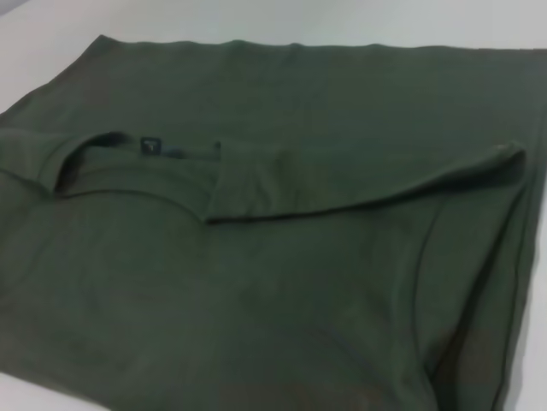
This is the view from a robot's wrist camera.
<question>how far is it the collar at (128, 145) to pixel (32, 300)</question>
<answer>around 6.7 inches</answer>
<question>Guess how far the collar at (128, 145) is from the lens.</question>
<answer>around 18.1 inches</answer>
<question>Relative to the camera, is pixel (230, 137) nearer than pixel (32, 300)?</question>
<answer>no</answer>
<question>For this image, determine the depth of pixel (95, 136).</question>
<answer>around 17.7 inches</answer>
